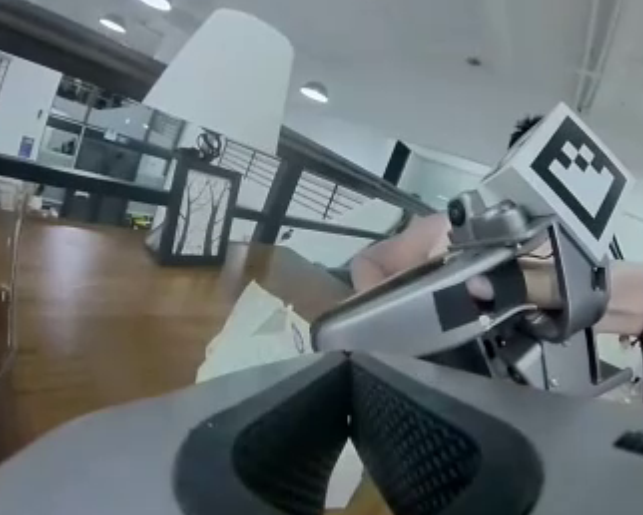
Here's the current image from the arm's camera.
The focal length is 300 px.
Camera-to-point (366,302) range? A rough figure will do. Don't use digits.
fifteen centimetres
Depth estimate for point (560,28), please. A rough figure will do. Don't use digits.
one hundred ninety-eight centimetres
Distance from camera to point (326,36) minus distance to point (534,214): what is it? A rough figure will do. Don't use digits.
three hundred fifty-three centimetres
